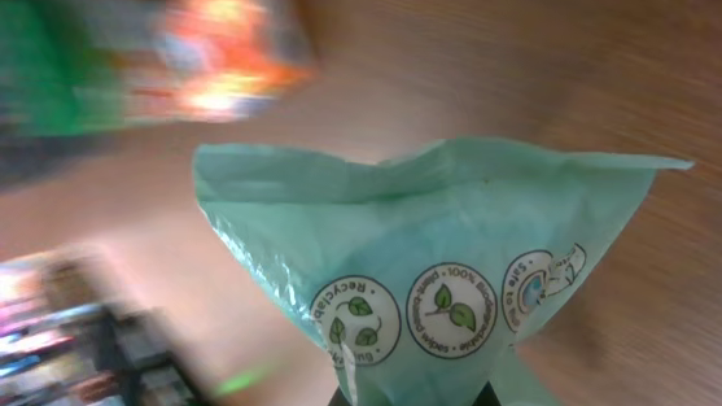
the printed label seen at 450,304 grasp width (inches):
0.6
